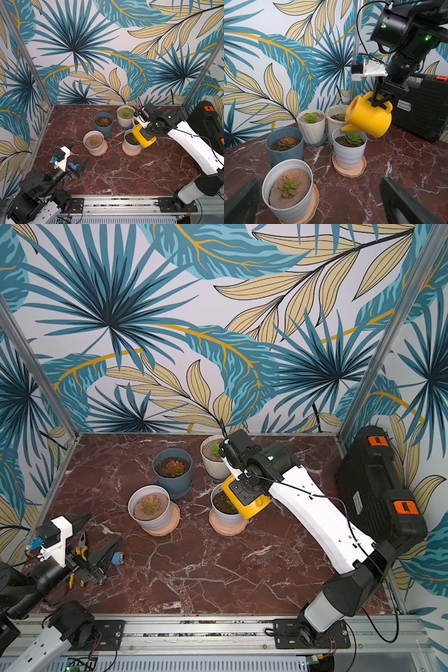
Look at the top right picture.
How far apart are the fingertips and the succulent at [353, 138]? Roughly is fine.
approx. 41 cm

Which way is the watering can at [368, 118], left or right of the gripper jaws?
right

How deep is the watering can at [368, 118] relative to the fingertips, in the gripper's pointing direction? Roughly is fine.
approx. 28 cm

